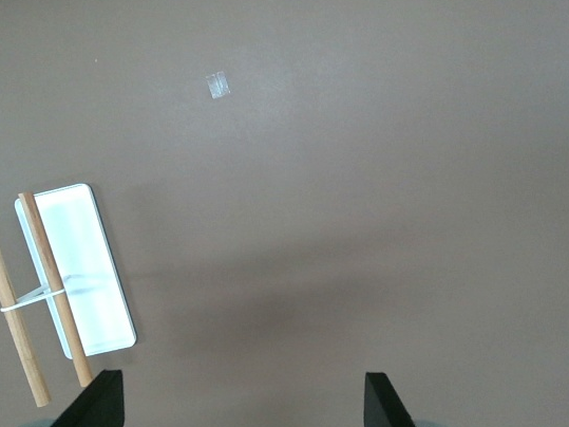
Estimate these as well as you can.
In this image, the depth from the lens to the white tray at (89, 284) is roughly 56 cm.
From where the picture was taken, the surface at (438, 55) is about 54 cm away.
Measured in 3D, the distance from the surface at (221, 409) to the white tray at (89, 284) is 27 cm.
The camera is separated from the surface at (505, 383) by 60 cm.
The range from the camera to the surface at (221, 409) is 60 cm.
